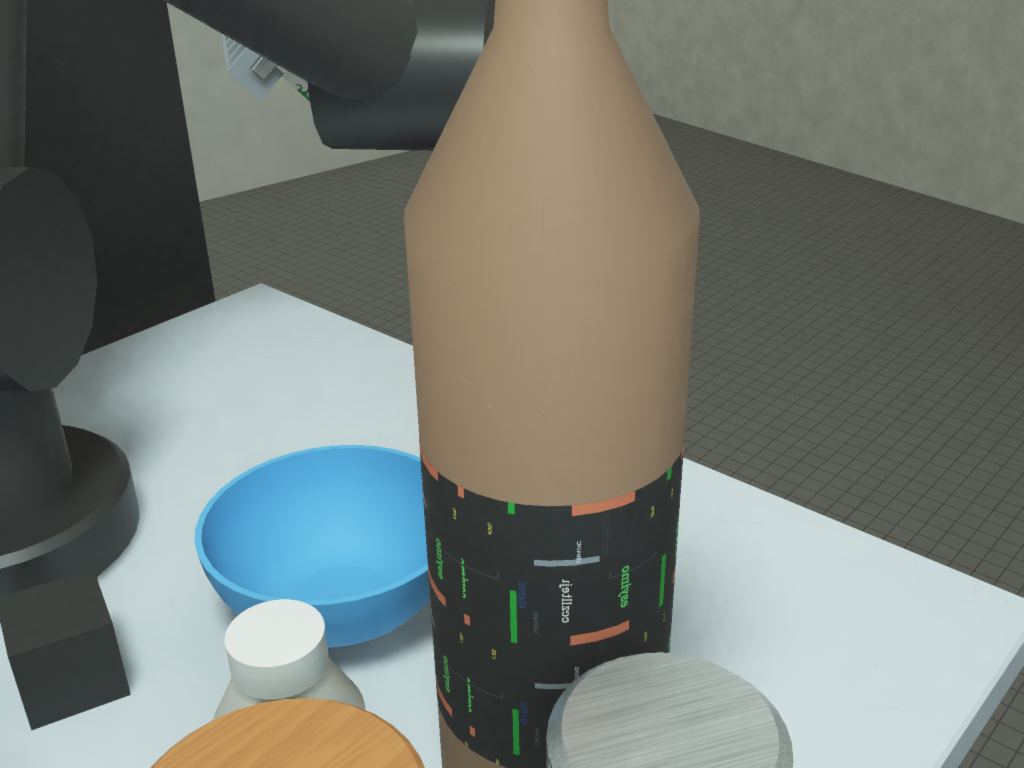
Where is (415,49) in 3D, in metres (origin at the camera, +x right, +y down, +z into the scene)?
(-0.058, -0.200, 0.664)

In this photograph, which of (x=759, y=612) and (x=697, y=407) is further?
(x=697, y=407)

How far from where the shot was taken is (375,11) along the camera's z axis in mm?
640

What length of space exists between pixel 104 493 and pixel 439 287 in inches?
12.27

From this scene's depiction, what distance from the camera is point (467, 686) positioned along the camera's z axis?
15.09 inches

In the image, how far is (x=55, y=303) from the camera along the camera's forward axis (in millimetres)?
506

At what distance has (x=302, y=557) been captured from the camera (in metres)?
0.549

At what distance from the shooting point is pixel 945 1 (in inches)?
124.44

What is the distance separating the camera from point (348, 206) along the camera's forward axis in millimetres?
3407

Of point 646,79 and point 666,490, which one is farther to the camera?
point 646,79

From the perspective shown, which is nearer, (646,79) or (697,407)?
(697,407)

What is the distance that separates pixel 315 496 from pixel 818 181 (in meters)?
3.238

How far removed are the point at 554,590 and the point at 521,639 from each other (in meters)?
0.024

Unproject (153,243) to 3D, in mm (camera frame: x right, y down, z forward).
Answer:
(-282, -111, 872)

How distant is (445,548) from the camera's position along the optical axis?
0.361 m

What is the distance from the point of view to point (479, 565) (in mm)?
351

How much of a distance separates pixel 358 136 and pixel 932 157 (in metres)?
3.027
